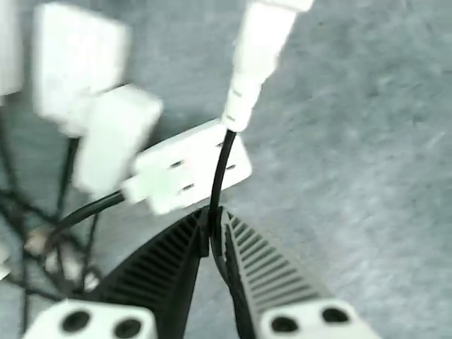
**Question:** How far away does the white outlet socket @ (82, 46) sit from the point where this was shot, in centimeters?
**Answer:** Approximately 12.8 cm.

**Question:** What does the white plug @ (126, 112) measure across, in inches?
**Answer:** 1.0 in or so.

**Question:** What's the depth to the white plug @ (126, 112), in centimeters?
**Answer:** 13.4 cm or so.

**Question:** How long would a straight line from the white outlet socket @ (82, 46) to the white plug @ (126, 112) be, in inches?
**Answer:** They're about 1.2 in apart.

